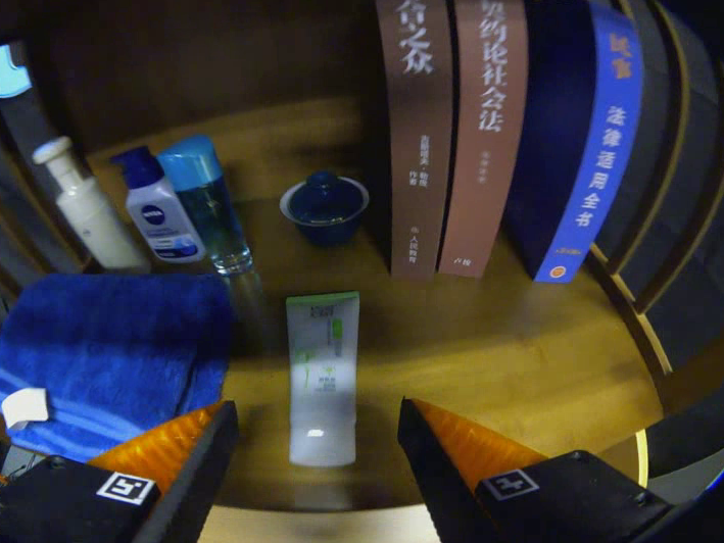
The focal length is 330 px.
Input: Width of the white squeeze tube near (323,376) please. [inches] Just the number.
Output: 1.7
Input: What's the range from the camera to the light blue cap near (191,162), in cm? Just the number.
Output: 20.0
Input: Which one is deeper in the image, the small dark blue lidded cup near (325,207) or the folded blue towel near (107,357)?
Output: small dark blue lidded cup
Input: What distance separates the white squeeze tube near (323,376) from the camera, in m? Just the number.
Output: 0.205
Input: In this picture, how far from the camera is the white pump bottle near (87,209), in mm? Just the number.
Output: 227
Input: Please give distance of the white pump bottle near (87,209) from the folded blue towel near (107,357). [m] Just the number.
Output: 0.152
